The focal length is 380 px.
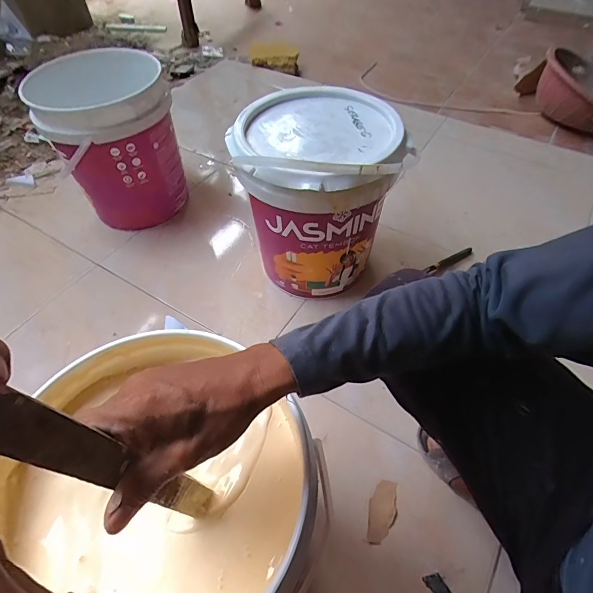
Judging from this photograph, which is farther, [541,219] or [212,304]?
[541,219]

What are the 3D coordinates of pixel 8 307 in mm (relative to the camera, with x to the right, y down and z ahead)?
(-630, 25, 839)

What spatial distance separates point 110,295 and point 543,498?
0.86 m

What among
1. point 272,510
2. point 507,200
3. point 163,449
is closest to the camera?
point 163,449

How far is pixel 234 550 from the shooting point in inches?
13.60

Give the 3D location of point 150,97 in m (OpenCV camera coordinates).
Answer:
(-0.297, -0.404, 0.779)

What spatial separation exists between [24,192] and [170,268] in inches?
22.48

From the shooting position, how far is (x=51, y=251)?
3.133ft

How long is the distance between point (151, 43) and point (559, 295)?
2.17 meters

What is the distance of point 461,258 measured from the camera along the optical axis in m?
0.95

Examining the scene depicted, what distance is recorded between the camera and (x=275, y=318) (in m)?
0.82

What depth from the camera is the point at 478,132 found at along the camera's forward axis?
1285 millimetres

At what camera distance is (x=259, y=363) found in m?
0.29

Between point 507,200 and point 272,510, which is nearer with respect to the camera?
point 272,510

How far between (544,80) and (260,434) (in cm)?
249.4

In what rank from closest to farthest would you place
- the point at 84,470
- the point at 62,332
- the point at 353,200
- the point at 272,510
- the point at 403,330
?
1. the point at 84,470
2. the point at 403,330
3. the point at 272,510
4. the point at 353,200
5. the point at 62,332

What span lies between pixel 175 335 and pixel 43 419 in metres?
0.23

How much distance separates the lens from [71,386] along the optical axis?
1.364ft

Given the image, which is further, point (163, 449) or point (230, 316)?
point (230, 316)

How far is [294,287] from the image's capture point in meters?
0.83

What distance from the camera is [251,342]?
0.80m

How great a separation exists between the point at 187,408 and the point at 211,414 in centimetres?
1.7

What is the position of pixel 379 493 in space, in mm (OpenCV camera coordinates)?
(135, 320, 622)
